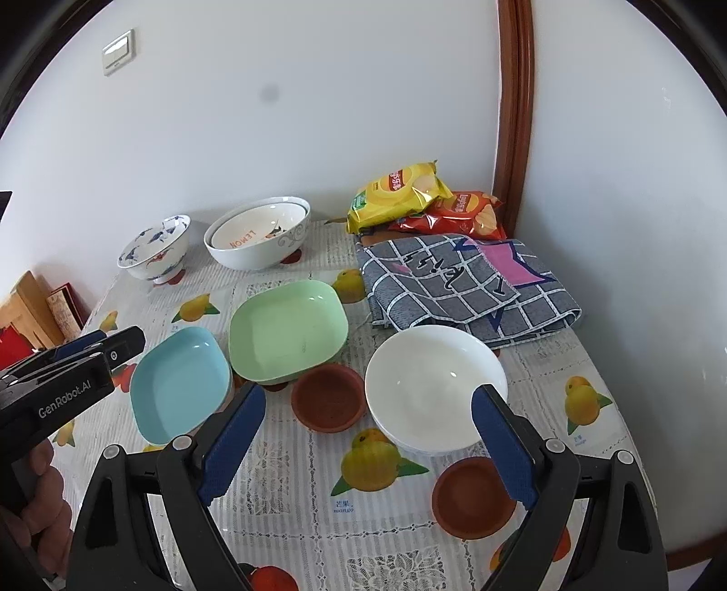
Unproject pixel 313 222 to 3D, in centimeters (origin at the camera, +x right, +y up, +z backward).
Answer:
(-11.6, 18.3, -55.6)

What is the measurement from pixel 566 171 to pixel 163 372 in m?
0.726

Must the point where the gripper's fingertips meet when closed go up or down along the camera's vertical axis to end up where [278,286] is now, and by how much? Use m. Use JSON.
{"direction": "up", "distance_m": 0.071}

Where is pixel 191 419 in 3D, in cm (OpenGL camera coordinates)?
(-19.7, -12.1, -24.8)

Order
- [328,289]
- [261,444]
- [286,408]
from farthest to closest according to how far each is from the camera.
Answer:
[328,289]
[286,408]
[261,444]

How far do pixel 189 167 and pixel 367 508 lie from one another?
641mm

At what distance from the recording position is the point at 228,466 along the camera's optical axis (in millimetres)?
71

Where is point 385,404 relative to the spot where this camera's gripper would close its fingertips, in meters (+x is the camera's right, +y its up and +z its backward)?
(0.013, -0.042, -0.095)

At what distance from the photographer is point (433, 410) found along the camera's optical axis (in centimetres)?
24.3

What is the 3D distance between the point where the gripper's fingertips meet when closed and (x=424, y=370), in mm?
142

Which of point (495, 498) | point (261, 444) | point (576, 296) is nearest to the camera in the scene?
point (495, 498)

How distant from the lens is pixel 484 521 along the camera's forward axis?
160 millimetres

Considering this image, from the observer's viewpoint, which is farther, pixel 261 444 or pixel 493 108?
pixel 493 108

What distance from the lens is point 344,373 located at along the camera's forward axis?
268 mm

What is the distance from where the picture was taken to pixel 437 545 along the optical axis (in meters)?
0.167

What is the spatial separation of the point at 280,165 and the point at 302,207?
0.386ft

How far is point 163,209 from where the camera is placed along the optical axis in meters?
0.476

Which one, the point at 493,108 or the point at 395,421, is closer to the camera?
the point at 395,421

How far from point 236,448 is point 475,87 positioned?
66.4cm

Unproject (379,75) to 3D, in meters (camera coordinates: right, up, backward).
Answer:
(0.018, 0.440, -0.390)

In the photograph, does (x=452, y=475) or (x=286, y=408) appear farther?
(x=286, y=408)

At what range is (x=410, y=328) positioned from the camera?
10.29 inches

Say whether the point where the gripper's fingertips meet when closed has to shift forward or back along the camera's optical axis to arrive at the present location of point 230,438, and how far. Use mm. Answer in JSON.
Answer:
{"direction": "back", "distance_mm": 54}

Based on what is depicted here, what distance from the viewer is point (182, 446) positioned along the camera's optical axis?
0.063 m

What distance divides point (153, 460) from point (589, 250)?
576 millimetres

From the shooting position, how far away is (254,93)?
373 millimetres

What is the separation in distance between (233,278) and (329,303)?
0.657ft
